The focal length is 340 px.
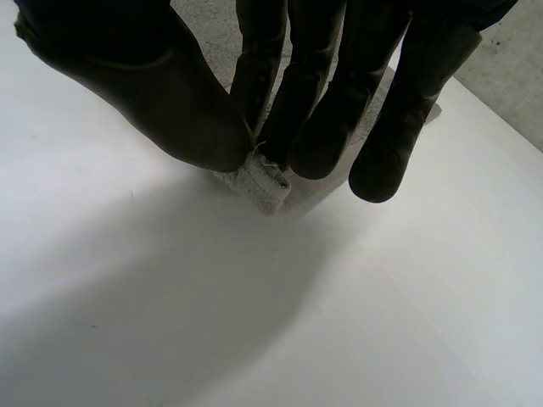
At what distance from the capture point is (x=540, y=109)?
54.1 centimetres

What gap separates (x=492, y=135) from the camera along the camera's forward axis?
474mm

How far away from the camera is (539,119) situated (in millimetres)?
546

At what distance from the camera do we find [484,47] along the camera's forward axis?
564mm

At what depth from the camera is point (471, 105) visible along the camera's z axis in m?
0.528

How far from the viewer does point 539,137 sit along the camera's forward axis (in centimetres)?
55.2

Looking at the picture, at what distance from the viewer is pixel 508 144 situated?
485 millimetres

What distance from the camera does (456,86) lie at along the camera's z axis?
1.872ft

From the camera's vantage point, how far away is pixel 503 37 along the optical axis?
54.4cm
